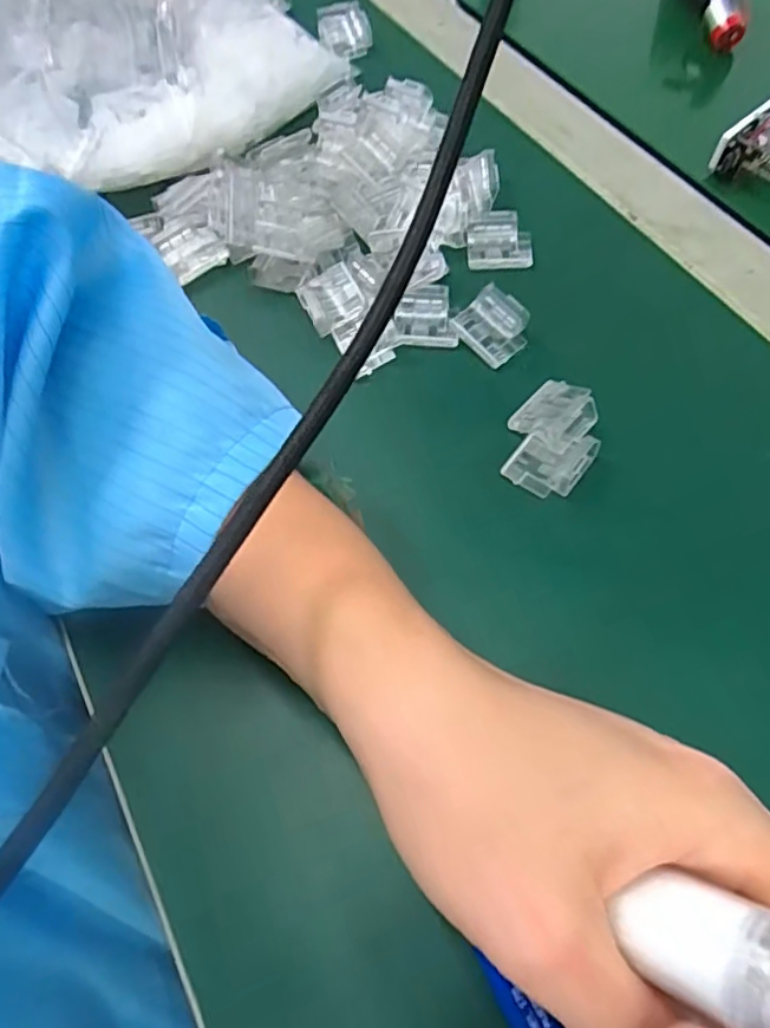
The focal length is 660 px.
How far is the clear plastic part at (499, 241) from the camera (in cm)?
30.2
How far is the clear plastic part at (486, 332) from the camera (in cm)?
27.5
